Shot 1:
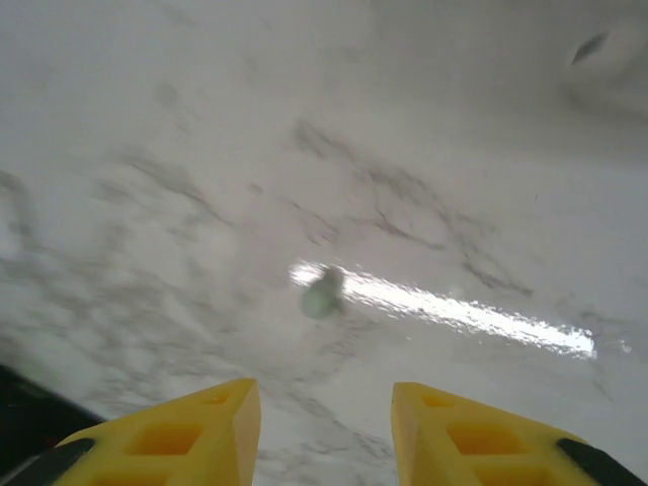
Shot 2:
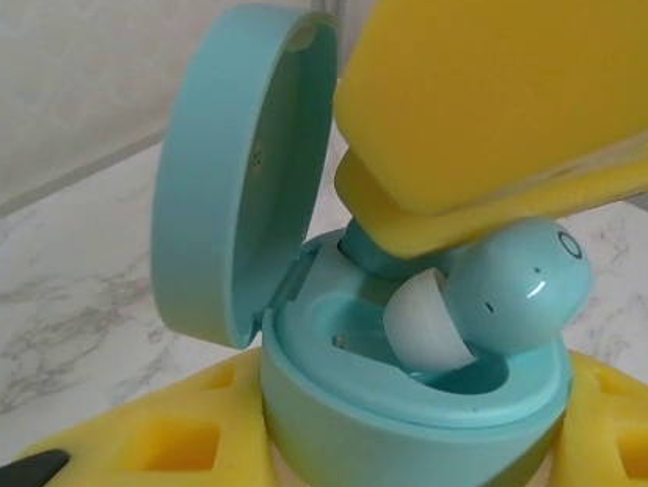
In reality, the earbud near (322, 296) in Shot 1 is 0.018 m wide.
